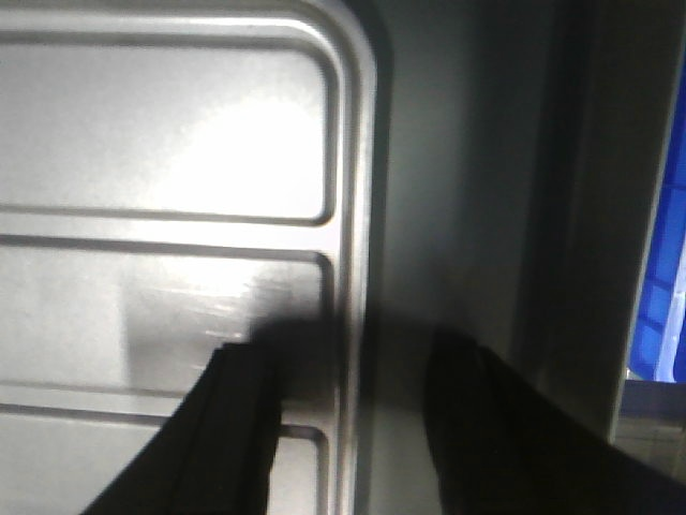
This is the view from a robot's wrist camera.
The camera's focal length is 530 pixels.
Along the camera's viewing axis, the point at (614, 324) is 4.2 in out.
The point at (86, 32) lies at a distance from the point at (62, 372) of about 3.0 in.
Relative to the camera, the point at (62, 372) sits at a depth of 5.0 in.
